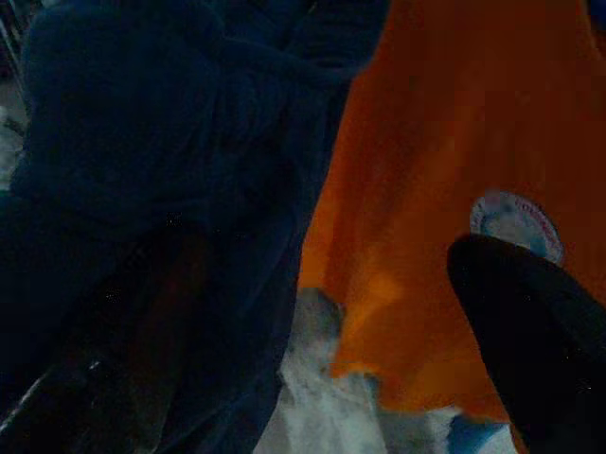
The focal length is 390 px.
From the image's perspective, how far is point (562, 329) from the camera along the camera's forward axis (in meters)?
0.062

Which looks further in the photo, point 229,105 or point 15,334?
point 229,105

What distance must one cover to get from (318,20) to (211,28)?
1.76 inches

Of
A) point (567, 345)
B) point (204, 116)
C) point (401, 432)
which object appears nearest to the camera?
point (567, 345)

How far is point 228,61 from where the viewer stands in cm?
9.1

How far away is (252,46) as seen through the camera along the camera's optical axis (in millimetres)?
94

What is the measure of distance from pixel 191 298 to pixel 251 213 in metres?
0.034

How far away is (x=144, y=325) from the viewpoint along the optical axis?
6.4 centimetres

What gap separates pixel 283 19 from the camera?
0.369 ft

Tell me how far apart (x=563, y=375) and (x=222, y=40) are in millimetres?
94

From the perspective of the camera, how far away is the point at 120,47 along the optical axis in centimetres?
7.4

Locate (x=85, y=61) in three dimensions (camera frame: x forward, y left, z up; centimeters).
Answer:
(7.1, 4.1, 3.1)

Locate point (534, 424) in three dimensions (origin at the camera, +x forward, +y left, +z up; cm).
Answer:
(6.8, -4.0, -3.5)

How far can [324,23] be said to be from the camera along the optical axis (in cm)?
11.8

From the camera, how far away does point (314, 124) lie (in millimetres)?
117

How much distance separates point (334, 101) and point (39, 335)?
9.7 centimetres

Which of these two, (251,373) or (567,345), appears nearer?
(567,345)

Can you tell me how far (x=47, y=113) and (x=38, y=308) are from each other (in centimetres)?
3.7

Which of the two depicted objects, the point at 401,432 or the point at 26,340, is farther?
the point at 401,432

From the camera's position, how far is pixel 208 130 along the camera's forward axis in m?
0.093

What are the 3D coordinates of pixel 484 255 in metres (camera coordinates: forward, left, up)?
(0.087, -0.040, -0.007)

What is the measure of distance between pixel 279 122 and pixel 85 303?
6.9 cm

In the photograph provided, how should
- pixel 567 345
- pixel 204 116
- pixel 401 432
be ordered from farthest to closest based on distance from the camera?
1. pixel 401 432
2. pixel 204 116
3. pixel 567 345
